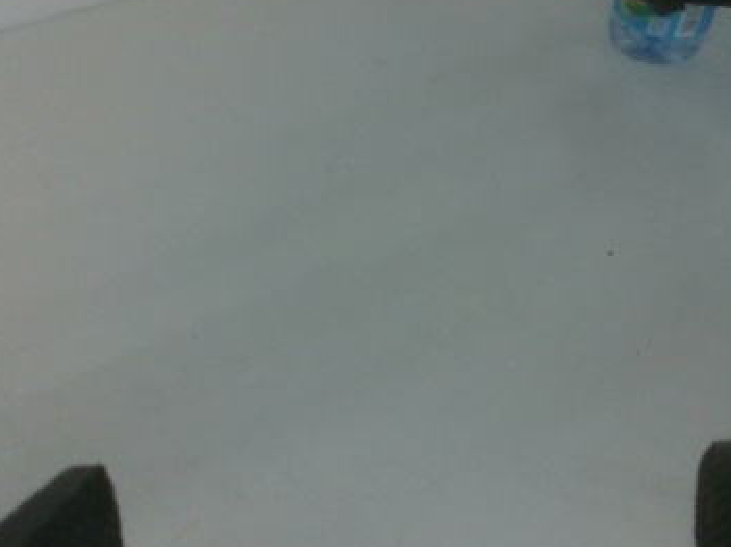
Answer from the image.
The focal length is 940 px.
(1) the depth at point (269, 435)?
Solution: ~43.3 cm
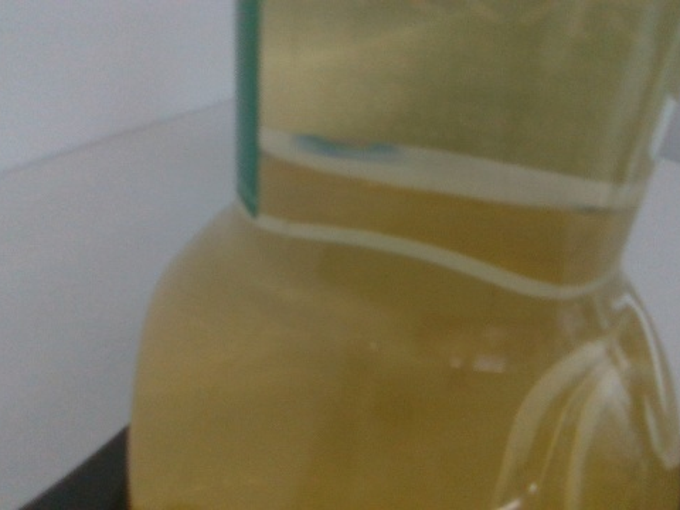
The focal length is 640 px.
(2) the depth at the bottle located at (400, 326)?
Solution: ~31.9 cm
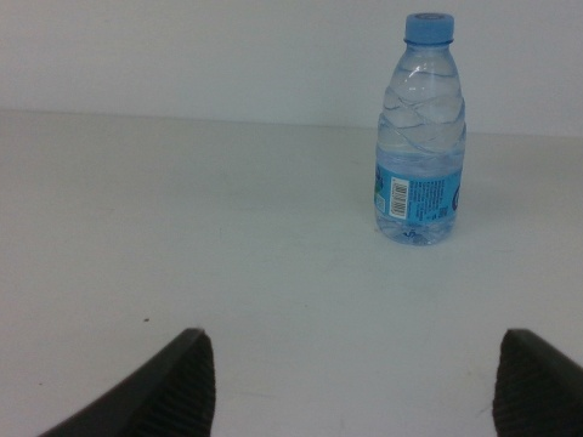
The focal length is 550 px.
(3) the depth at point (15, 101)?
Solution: ~71.6 cm
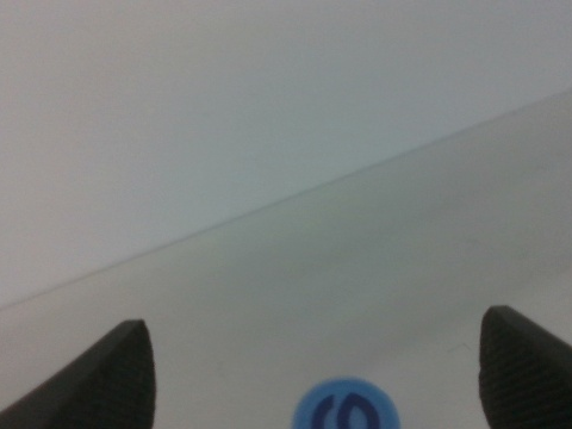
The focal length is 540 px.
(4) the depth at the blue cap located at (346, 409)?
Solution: ~35.7 cm
